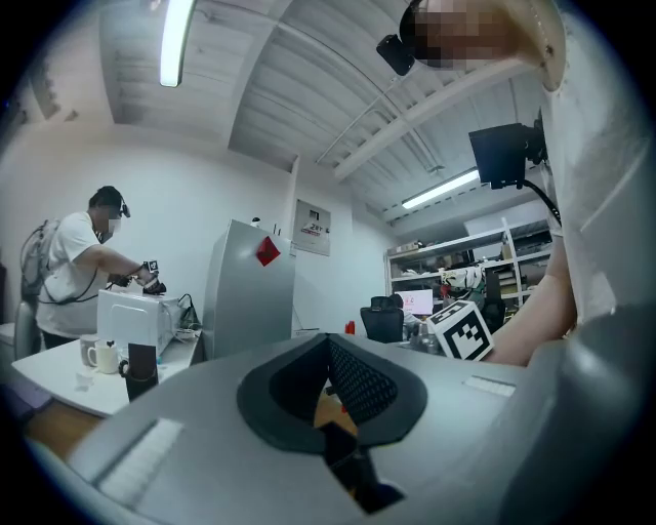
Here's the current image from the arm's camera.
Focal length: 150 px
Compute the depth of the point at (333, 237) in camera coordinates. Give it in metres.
1.890
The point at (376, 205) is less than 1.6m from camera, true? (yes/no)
No.
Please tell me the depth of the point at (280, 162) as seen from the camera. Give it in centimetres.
188.8
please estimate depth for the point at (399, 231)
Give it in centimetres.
342.0
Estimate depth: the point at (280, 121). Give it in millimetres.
1359
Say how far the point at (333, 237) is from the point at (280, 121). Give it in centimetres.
152.8
